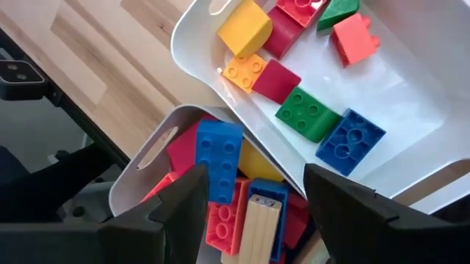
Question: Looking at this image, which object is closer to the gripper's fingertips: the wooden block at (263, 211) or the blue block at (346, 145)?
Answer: the wooden block

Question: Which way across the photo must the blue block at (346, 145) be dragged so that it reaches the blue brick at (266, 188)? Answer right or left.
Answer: left

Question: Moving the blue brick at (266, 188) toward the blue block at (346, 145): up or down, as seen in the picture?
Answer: up

